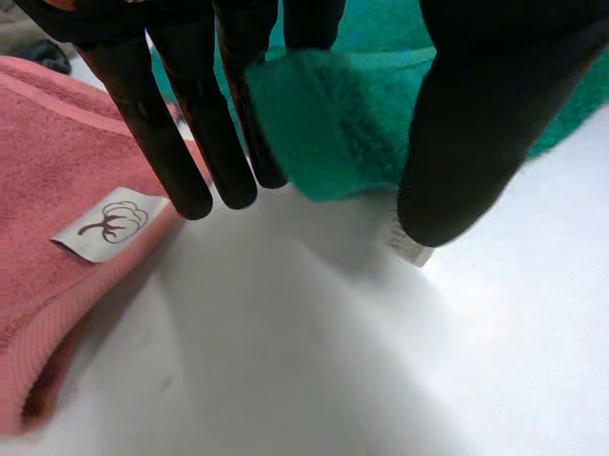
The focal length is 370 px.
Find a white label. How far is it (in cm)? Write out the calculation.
Position in the image: (105, 223)
Endpoints: (75, 253), (150, 196)
Apparent span = sqrt((150 - 75)^2 + (253 - 196)^2) = 94 px
Actual span ≈ 4.9 cm
Distance = focal length * actual span / apparent span = 370 * 4.9 / 94 = 19.3 cm
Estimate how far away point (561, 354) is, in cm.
12.2
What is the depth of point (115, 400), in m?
0.136
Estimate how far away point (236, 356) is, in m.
0.141
